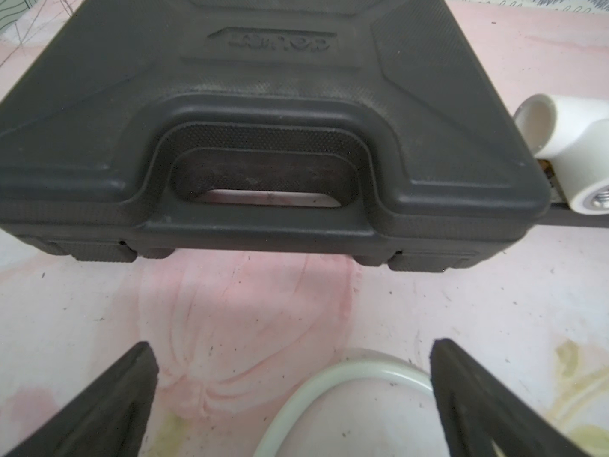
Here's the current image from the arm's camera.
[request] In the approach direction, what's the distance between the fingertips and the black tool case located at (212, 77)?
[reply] The black tool case located at (212, 77) is 75 mm ahead.
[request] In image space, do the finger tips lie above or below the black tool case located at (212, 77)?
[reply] In the image, the finger tips are below the black tool case located at (212, 77).
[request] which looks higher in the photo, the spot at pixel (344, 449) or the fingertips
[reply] The fingertips are higher in the photo.
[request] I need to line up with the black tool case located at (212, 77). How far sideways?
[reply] For the black tool case located at (212, 77): 37 mm left.
